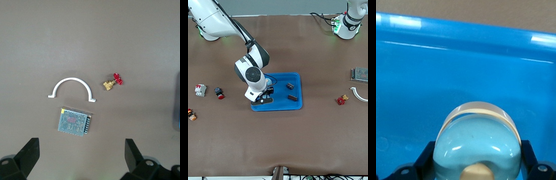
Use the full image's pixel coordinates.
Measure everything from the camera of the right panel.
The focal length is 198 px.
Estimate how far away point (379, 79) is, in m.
0.19
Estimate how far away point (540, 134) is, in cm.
19.6
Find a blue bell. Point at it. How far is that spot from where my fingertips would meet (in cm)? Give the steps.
Where the fingertips would meet: pixel (479, 148), depth ≈ 16.4 cm
Blue bell: pixel (477, 150), depth ≈ 11.2 cm
Ahead = object depth - fingertip depth = 11.2 - 16.4 = -5.2 cm
Right of the fingertips ≈ 0.2 cm
Down from the fingertips ≈ -1.8 cm
Total distance = √(ahead² + right² + down²) = √((-5.2)² + 0.2² + (-1.8)²) = 5.5 cm
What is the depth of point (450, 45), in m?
0.18
